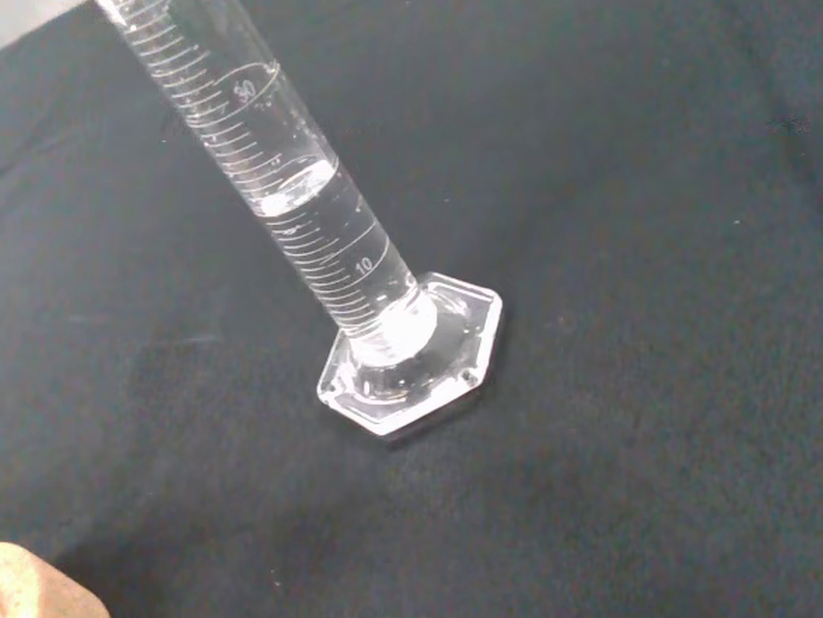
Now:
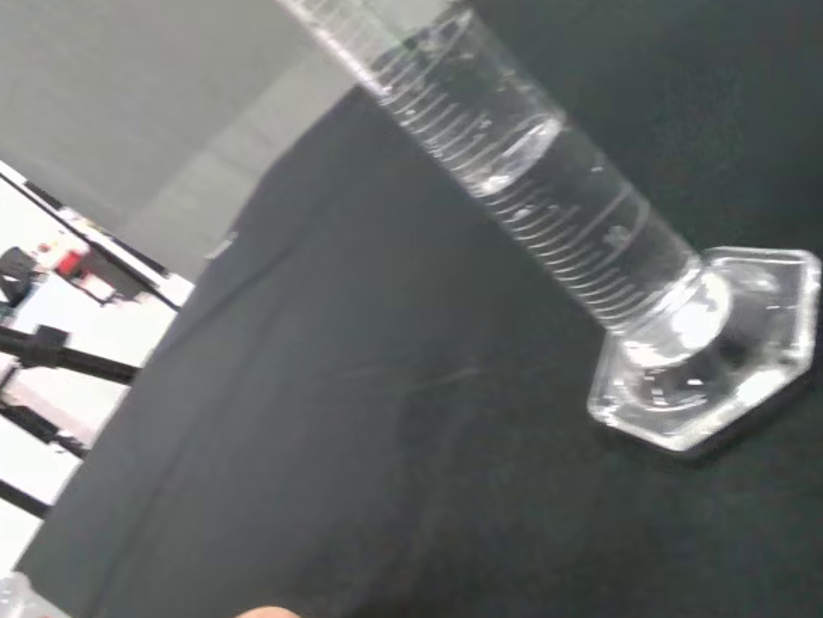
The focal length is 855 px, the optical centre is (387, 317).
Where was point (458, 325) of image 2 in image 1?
[200, 290]
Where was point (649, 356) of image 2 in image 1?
[370, 356]
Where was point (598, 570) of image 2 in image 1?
[307, 524]
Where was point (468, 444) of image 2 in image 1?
[202, 405]
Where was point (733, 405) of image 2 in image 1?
[425, 404]
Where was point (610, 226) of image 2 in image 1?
[361, 258]
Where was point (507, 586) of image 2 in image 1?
[228, 532]
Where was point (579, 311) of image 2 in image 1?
[314, 301]
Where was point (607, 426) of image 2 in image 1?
[329, 407]
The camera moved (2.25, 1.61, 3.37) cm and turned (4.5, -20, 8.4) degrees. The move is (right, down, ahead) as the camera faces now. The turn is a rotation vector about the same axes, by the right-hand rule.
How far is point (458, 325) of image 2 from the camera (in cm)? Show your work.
Same point in image 1: (200, 290)
Lens distortion: small
With the camera's turn undone = (200, 290) rotated by (-4.5, 20, -8.4) degrees = (504, 363)
Disparity in x = 504 − 458 = 46 px
Pixels from centre = 504 − 387 = 117 px
Depth = (focal length × move right − pixels from centre × move ahead) / disparity = (855 × 2.25 − 117 × 3.37) / 46 = (1923.75 − 394.29) / 46 = 1529.46 / 46 = 33.2 cm
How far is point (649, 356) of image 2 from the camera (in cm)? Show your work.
Same point in image 1: (370, 356)
Lens distortion: small
With the camera's turn undone = (370, 356) rotated by (-4.5, 20, -8.4) degrees = (691, 408)
Disparity in y = 408 − 356 = 52 px
Pixels from centre = 408 − 317 = 91 px
Depth = (focal length × move down − pixels from centre × move ahead) / disparity = (855 × 1.61 − 91 × 3.37) / 52 = (1376.55 − 306.67) / 52 = 1069.88 / 52 = 20.6 cm
